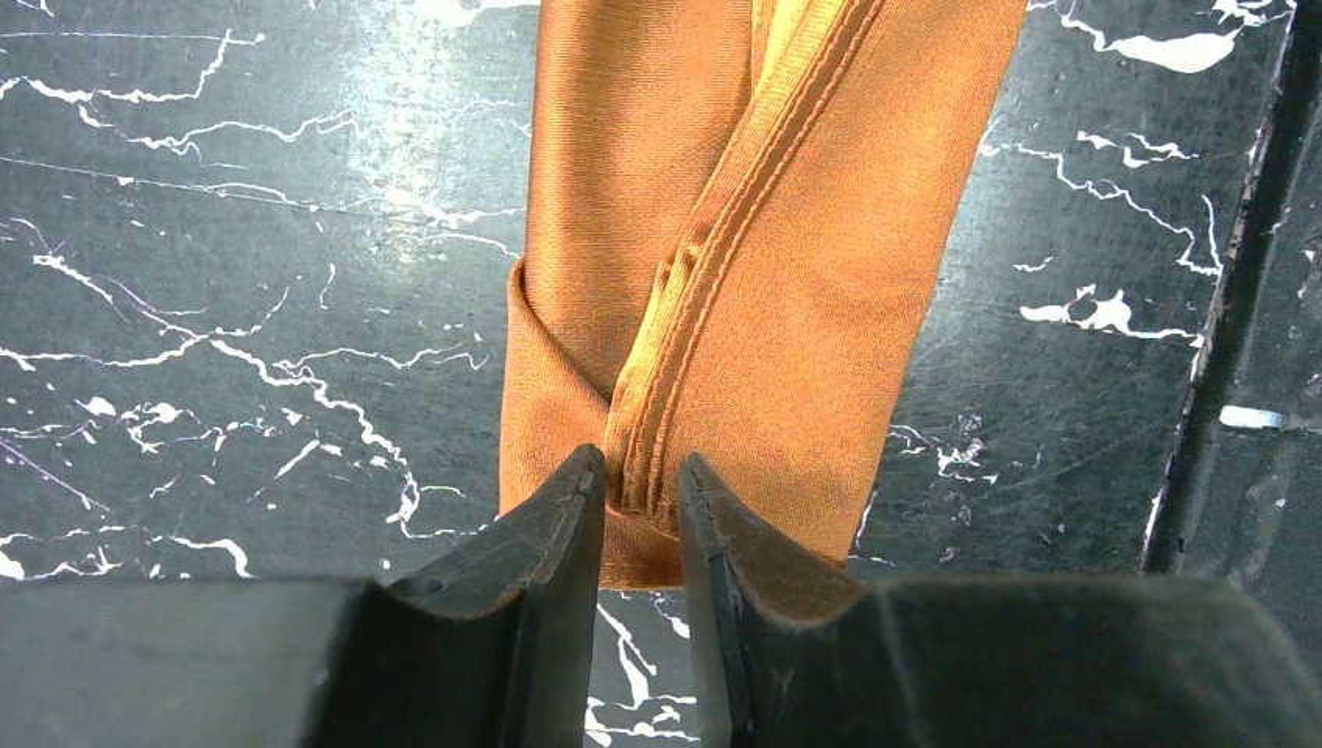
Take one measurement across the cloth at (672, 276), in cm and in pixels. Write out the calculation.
Physical size: about 10.1 cm
Opposite edges: (521, 259), (925, 307)
Apparent size = sqrt((925 - 521)^2 + (307 - 259)^2) = 407 px
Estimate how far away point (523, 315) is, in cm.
17.2
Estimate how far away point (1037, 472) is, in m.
0.177
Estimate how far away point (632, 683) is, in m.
0.198
